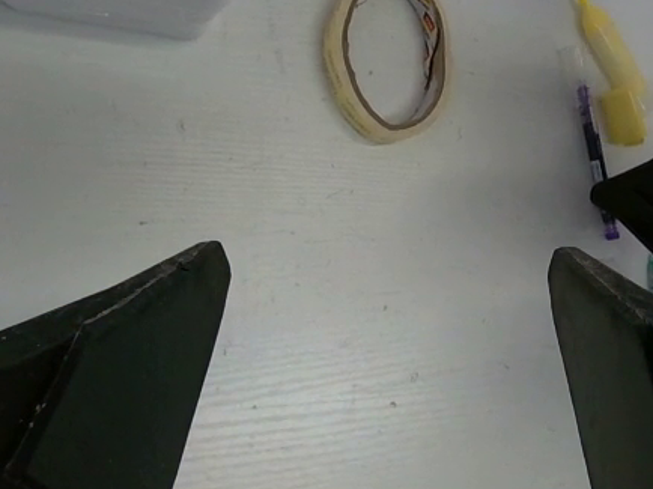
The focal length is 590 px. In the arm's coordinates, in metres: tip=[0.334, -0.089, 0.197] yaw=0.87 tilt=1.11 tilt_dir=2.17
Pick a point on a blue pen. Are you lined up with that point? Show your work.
Blue pen: at (590, 130)
Going straight down, the gripper lands at: (231, 271)
Offset right in the image ≈ 0.241 m
Offset up in the image ≈ 0.103 m
Image right, in the arm's axes = (cos(yaw), sin(yaw)) = (cos(0.87), sin(0.87)) = (0.645, 0.764)
Image up, in the arm's axes = (-sin(yaw), cos(yaw)) = (-0.764, 0.645)
Move = offset right × image right + offset up × image up = 0.241 × (0.645, 0.764) + 0.103 × (-0.764, 0.645) = (0.077, 0.251) m
New position = tip + move = (0.334, -0.089) + (0.077, 0.251) = (0.411, 0.162) m
Distance to move = √(0.077² + 0.251²) = 0.263 m
Lined up (within 0.02 m)? 0.263 ≥ 0.02, so no
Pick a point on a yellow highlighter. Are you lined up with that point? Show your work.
Yellow highlighter: at (623, 112)
Going straight down, the gripper lands at: (231, 271)
Offset right in the image ≈ 0.263 m
Offset up in the image ≈ 0.117 m
Image right, in the arm's axes = (cos(yaw), sin(yaw)) = (cos(0.87), sin(0.87)) = (0.645, 0.764)
Image up, in the arm's axes = (-sin(yaw), cos(yaw)) = (-0.764, 0.645)
Move = offset right × image right + offset up × image up = 0.263 × (0.645, 0.764) + 0.117 × (-0.764, 0.645) = (0.080, 0.276) m
New position = tip + move = (0.334, -0.089) + (0.080, 0.276) = (0.414, 0.187) m
Distance to move = √(0.080² + 0.276²) = 0.287 m
Lined up (within 0.02 m)? 0.287 ≥ 0.02, so no
